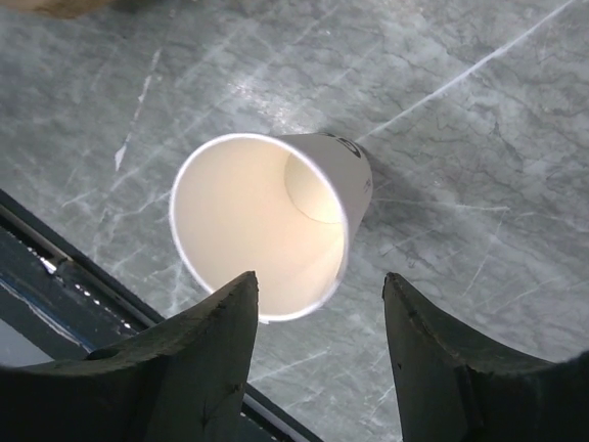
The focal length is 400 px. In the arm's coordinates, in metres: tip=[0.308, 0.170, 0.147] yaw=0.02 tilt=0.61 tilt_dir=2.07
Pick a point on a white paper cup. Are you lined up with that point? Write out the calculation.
White paper cup: at (269, 206)
Spot straight below the gripper: (339, 256)
Error right in the picture ≈ -0.072 m
Error up in the picture ≈ -0.006 m (measured in the arm's xy plane; from this camera angle, the point appears above the landing spot)
Picture right, in the arm's axes = (cos(yaw), sin(yaw)) = (cos(0.02), sin(0.02)) = (1.000, 0.020)
Picture up, in the arm's axes = (-sin(yaw), cos(yaw)) = (-0.020, 1.000)
Move = error right × picture right + error up × picture up = -0.072 × (1.000, 0.020) + (-0.006) × (-0.020, 1.000) = (-0.072, -0.007) m
New position = tip + move = (0.308, 0.170) + (-0.072, -0.007) = (0.236, 0.163) m
Distance to move = √((-0.072)² + (-0.007)²) = 0.072 m
Lined up (within 0.02 m)? 0.072 ≥ 0.02, so no
